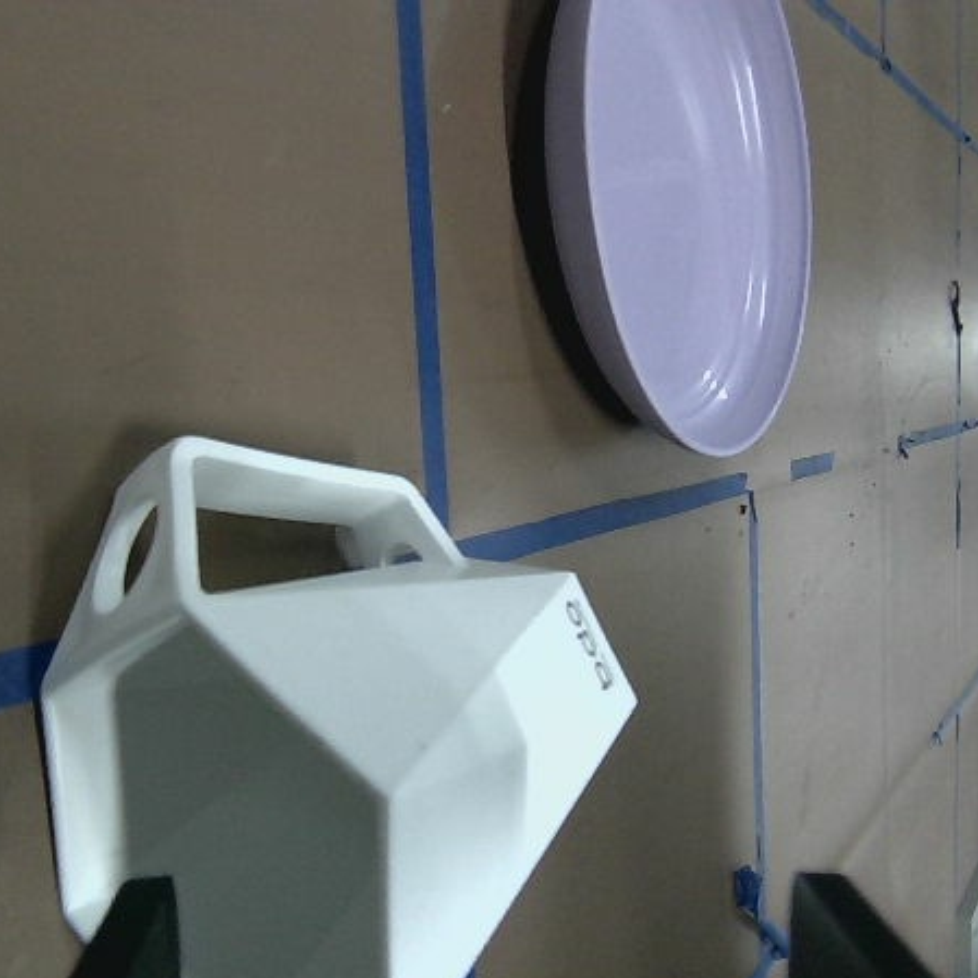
Required end-effector translation to the plate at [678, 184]? Use millimeters.
=> Right: 89 millimeters, up: 163 millimeters, forward: 238 millimeters.
